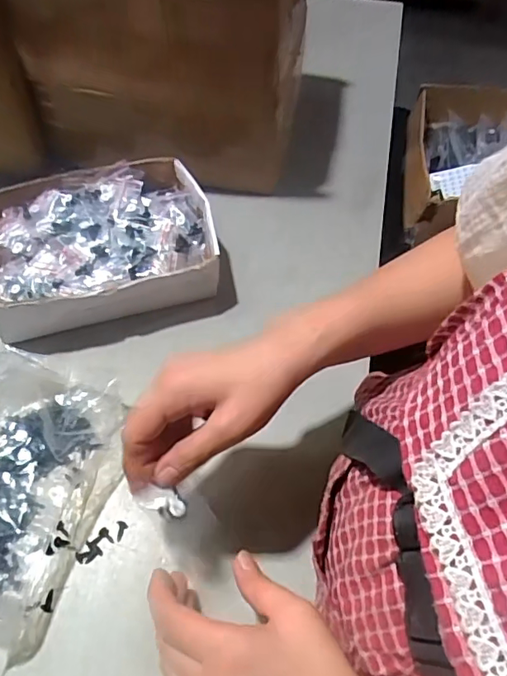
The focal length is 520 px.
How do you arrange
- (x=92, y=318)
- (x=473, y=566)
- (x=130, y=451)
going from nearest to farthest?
(x=473, y=566)
(x=130, y=451)
(x=92, y=318)

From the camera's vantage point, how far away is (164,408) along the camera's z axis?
0.324m

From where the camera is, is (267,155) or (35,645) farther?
(267,155)

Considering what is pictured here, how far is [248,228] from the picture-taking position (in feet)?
2.063

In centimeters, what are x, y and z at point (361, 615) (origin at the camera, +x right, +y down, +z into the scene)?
(6.2, 16.2, 31.1)

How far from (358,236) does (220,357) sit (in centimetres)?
35.5

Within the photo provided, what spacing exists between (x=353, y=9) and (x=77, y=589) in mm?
1092

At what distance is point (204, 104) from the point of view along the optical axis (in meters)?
0.588

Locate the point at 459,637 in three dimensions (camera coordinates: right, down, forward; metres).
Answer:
(0.083, 0.121, 0.219)

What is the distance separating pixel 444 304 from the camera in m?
0.399

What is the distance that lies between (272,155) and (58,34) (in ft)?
0.909

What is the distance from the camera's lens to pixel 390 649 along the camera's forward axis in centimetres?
29.7

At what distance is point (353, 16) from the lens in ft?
3.297

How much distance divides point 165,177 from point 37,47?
203 millimetres

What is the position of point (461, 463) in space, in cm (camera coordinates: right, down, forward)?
(9.0, 5.4, 23.3)

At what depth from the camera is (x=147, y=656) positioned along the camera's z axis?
1.243 feet

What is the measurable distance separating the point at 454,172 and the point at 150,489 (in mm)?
820

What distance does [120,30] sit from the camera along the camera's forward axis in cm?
53.3

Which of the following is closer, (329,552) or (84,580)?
(329,552)

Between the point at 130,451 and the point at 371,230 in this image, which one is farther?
the point at 371,230

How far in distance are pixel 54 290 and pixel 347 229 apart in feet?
1.160

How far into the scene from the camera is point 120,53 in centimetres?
55.7

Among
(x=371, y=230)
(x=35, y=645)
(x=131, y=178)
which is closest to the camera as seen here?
(x=35, y=645)
